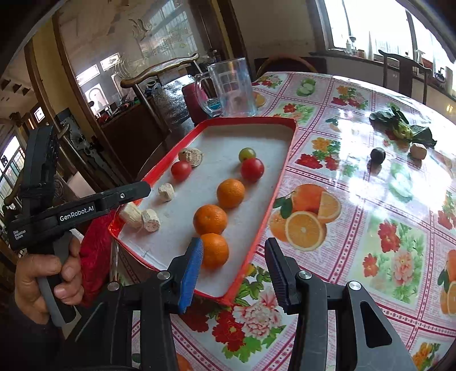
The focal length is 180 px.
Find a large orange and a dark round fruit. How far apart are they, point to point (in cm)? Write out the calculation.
Large orange: at (209, 218), depth ≈ 17.5 cm
Dark round fruit: at (377, 155), depth ≈ 19.0 cm
Gap in the image plane ≈ 25.4 cm
Depth gap = 19.0 - 17.5 = 1.5 cm
Distance = √(gap in the image plane² + depth gap²) = √(25.4² + 1.5²) = 25.4 cm
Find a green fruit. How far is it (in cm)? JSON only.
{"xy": [246, 153], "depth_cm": 24.8}
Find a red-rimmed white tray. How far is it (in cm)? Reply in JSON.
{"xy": [221, 138], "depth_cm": 33.9}
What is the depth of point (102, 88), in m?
2.938
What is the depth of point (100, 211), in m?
0.127
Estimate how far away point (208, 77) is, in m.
0.304
